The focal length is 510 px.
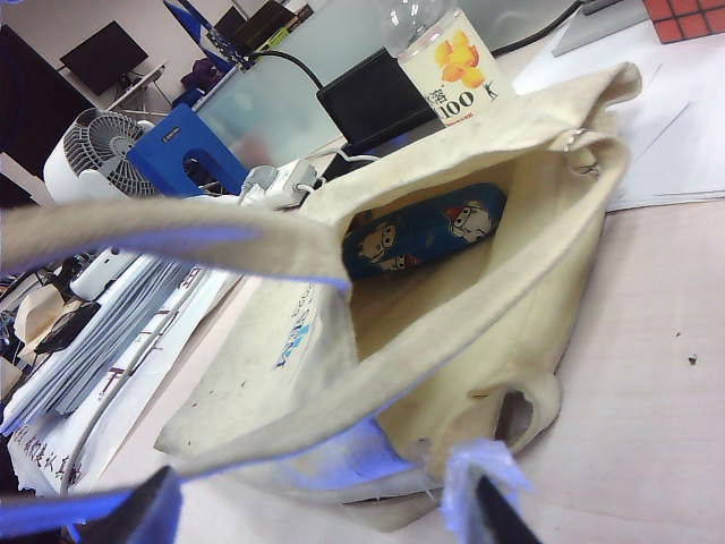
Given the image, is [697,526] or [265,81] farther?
[265,81]

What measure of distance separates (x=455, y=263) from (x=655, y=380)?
0.516 feet

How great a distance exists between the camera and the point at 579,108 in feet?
0.92

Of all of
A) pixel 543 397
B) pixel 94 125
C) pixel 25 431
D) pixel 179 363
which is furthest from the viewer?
pixel 94 125

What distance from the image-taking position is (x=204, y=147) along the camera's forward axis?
3.058 ft

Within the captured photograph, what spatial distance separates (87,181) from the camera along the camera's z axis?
37.08 inches

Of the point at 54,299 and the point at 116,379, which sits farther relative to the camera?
the point at 54,299

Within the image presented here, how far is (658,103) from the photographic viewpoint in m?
0.34

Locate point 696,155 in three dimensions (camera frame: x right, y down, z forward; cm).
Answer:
(18.2, -6.4, 28.8)

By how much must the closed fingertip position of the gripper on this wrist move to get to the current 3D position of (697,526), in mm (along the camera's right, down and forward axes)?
(119, 49, 77)

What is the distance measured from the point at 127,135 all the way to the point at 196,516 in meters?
0.88

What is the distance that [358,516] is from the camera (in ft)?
0.90

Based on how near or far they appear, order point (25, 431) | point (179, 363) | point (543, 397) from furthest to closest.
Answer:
point (25, 431) → point (179, 363) → point (543, 397)

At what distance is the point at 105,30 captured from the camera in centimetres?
399.0

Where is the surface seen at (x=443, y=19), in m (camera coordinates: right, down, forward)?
(0.057, -0.192, 0.396)

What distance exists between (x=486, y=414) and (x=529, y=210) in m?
0.13

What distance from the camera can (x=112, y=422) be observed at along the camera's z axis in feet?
1.93

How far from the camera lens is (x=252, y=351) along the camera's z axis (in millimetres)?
461

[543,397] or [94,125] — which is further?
[94,125]

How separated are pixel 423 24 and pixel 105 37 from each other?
445.2 cm

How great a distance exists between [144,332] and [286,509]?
1.490ft

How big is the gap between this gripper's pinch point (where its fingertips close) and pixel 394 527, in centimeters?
18.3

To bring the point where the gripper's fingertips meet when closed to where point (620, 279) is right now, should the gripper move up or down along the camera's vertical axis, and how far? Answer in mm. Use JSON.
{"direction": "up", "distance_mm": 33}

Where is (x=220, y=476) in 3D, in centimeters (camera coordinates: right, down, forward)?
(-11.2, 15.5, 38.8)

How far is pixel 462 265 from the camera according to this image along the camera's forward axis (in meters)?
0.35

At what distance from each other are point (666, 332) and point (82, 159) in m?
1.01

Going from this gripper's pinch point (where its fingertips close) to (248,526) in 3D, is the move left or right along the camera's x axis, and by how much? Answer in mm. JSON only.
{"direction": "left", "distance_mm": 67}
